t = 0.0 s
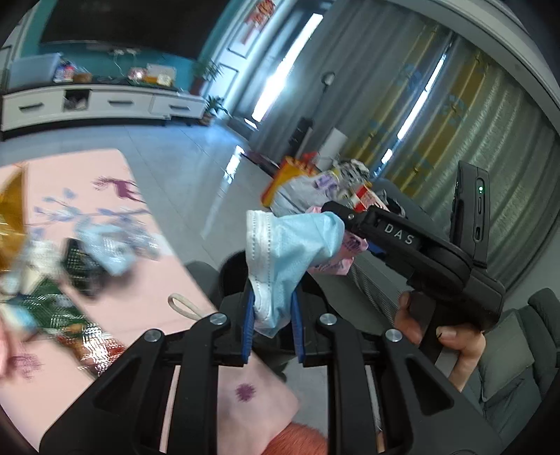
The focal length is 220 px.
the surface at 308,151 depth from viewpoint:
203.9 centimetres
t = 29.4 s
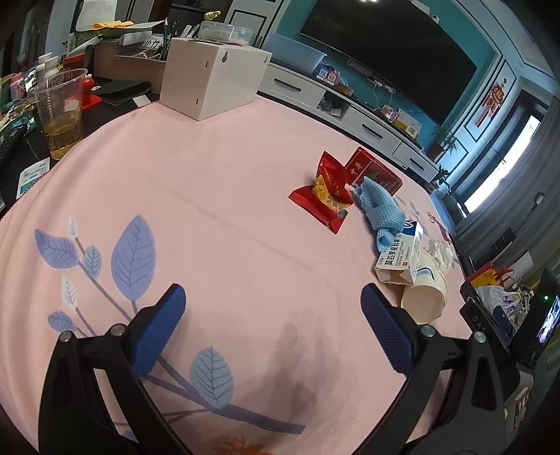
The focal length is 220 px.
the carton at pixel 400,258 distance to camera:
21.2 centimetres
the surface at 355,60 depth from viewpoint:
140.9 centimetres
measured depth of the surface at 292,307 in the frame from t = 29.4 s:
16.4 centimetres
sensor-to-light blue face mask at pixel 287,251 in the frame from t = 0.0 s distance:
10.3 centimetres
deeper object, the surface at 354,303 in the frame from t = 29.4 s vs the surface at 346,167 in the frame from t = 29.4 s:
the surface at 346,167 in the frame from t = 29.4 s
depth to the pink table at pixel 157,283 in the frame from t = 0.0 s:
27.7 centimetres
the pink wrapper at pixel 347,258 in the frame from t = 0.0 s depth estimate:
20.5 centimetres
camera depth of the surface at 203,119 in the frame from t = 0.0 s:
219.3 centimetres
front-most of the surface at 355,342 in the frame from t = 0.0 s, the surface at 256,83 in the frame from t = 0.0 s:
the surface at 355,342 in the frame from t = 0.0 s
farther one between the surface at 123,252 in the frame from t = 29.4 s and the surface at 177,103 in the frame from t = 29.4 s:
the surface at 177,103 in the frame from t = 29.4 s
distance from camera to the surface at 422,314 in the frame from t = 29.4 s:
18.9 centimetres
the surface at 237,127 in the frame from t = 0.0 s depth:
264.7 centimetres
